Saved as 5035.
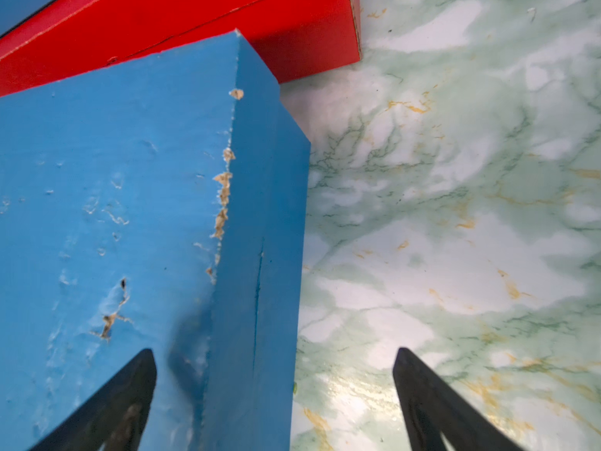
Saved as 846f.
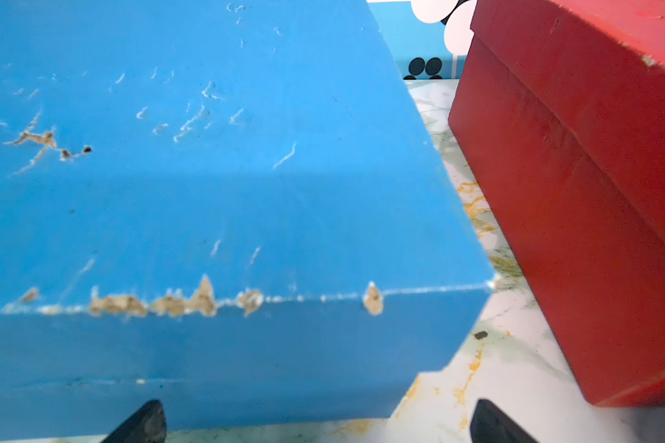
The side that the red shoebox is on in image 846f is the right.
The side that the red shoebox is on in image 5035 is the left.
